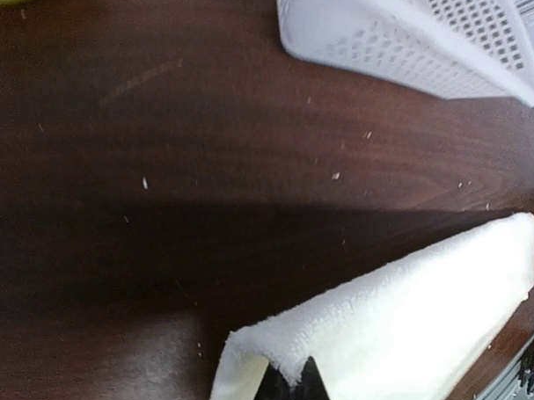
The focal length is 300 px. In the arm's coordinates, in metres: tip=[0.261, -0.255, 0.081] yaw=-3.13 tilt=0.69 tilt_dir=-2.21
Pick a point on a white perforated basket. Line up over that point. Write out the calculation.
White perforated basket: pixel (446, 47)
Spot straight below the gripper: (232, 321)
Offset right in the image ~ 0.063 m
Offset up in the image ~ 0.132 m
Image right, in the arm's axes = (cos(yaw), sin(yaw)) = (cos(-3.13), sin(-3.13)) = (-1.000, -0.012)
Image up, in the arm's axes = (-sin(yaw), cos(yaw)) = (0.012, -1.000)
Move = offset right * image right + offset up * image up = 0.063 * (-1.000, -0.012) + 0.132 * (0.012, -1.000) = (-0.061, -0.133) m
Goal = tip + move = (0.261, -0.255) + (-0.061, -0.133) = (0.200, -0.388) m
Length of the move = sqrt((-0.061)**2 + (-0.133)**2) = 0.146 m
Already lined up (within 0.02 m)? 0.146 >= 0.02, so no
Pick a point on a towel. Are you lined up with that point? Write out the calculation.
Towel: pixel (396, 335)
Spot straight below the gripper: (232, 321)
Offset right in the image ~ 0.124 m
Offset up in the image ~ -0.025 m
Image right, in the arm's axes = (cos(yaw), sin(yaw)) = (cos(-3.13), sin(-3.13)) = (-1.000, -0.012)
Image up, in the arm's axes = (-sin(yaw), cos(yaw)) = (0.012, -1.000)
Move = offset right * image right + offset up * image up = 0.124 * (-1.000, -0.012) + (-0.025) * (0.012, -1.000) = (-0.124, 0.024) m
Goal = tip + move = (0.261, -0.255) + (-0.124, 0.024) = (0.137, -0.231) m
Length of the move = sqrt((-0.124)**2 + 0.024**2) = 0.126 m
Lined up (within 0.02 m)? 0.126 >= 0.02, so no
